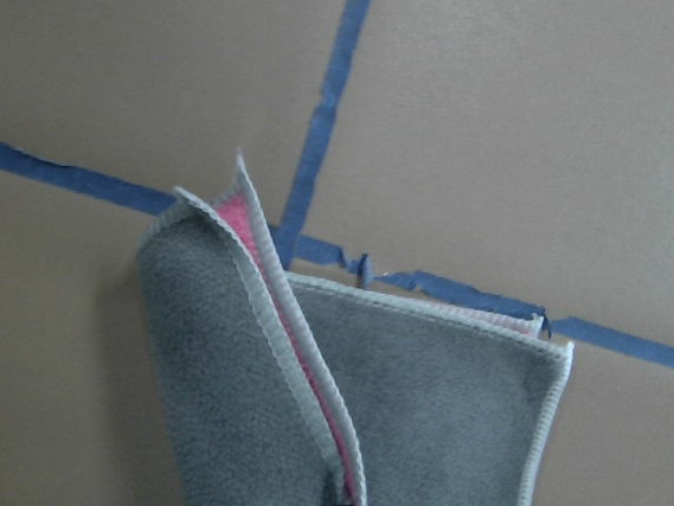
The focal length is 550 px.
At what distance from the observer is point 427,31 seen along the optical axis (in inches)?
9.48

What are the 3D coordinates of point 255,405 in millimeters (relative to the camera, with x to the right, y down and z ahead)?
(-26, 49, 177)

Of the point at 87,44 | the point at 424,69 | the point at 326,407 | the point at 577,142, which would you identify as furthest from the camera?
the point at 577,142

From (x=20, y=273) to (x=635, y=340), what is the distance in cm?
27.9

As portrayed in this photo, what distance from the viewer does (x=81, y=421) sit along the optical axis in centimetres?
21.5

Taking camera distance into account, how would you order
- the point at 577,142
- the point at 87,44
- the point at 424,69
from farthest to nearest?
the point at 577,142
the point at 424,69
the point at 87,44

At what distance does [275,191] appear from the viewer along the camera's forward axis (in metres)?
0.230

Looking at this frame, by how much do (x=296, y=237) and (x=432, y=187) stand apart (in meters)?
0.066

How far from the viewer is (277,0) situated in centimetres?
22.5

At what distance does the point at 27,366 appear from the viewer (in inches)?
8.23

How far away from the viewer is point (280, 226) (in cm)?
23.1

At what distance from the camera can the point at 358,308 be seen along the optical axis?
236mm

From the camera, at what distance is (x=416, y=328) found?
24.2 cm

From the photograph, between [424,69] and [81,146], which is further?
[424,69]

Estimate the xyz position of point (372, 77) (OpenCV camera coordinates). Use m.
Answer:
(0.015, -0.075, 0.237)

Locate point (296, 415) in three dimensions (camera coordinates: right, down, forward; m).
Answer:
(-0.013, 0.052, 0.175)

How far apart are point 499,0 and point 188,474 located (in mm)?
232

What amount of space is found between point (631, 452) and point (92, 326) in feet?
0.858

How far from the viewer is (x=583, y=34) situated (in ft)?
0.849

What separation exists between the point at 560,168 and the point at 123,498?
239 millimetres

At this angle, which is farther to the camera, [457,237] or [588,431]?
[588,431]

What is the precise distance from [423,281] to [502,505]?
0.110 metres

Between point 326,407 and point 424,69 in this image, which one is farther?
point 424,69
